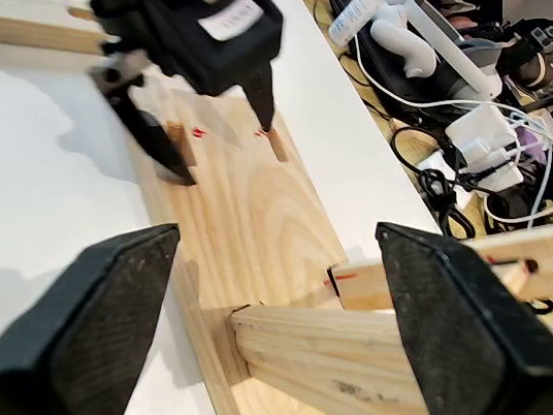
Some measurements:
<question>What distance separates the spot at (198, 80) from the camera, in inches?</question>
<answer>Depth: 5.8 inches.</answer>
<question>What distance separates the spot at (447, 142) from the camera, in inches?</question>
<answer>Depth: 21.2 inches.</answer>
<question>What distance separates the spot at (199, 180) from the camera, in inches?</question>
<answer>Depth: 9.2 inches.</answer>
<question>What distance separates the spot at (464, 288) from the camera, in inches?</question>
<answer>Depth: 2.4 inches.</answer>
